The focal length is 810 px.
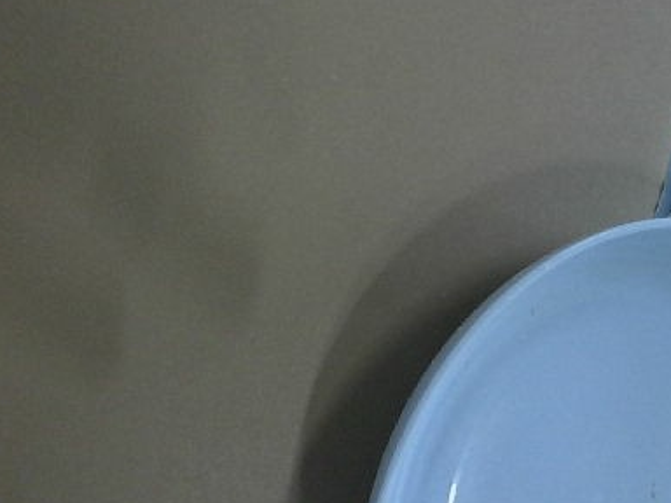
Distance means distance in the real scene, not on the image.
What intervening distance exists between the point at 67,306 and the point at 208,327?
3.5 cm

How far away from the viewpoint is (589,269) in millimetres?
248

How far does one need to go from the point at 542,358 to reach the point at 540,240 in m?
0.04

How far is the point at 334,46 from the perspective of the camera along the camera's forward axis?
0.720 feet

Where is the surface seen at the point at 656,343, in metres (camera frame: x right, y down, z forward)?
(0.111, 0.032, 0.276)

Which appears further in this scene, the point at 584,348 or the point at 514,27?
the point at 584,348

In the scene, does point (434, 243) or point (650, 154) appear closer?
point (434, 243)

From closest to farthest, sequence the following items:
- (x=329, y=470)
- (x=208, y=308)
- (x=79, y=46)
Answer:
(x=79, y=46), (x=208, y=308), (x=329, y=470)

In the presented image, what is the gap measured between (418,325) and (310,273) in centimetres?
3.9

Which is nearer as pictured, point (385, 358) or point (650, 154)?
point (385, 358)

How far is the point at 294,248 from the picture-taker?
22.4 centimetres

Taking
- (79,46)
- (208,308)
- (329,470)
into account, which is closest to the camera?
(79,46)

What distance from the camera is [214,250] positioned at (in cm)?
21.6

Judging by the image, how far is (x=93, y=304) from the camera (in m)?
0.21

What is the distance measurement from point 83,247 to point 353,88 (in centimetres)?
8.2

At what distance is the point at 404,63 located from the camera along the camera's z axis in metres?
0.23

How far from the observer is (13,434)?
0.670 feet

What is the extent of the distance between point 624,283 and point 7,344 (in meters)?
0.18

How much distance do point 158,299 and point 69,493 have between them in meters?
0.05

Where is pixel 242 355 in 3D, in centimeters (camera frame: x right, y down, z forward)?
(-2.5, 2.8, 22.3)

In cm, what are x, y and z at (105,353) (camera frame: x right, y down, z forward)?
(-5.7, 2.5, 21.0)

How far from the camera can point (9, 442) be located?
20.4 cm

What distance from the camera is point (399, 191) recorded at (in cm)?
23.4
